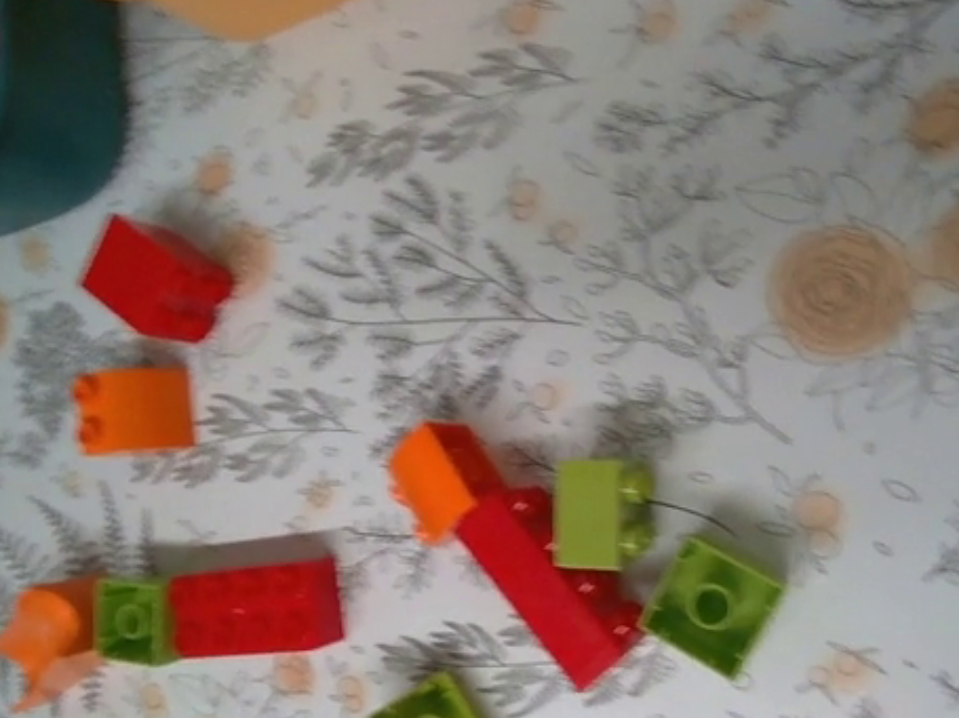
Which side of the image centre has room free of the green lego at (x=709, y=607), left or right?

left

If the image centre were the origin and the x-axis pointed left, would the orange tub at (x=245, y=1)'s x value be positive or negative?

positive

